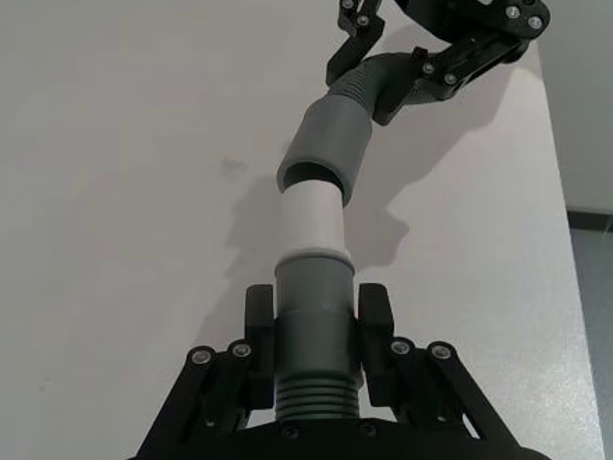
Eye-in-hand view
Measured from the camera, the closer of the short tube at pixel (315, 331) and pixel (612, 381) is the short tube at pixel (315, 331).
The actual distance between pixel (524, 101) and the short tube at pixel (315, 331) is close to 319 millimeters.
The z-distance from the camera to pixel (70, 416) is 251 millimeters.
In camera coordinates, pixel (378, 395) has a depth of 149 millimeters.
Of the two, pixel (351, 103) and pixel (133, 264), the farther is pixel (133, 264).
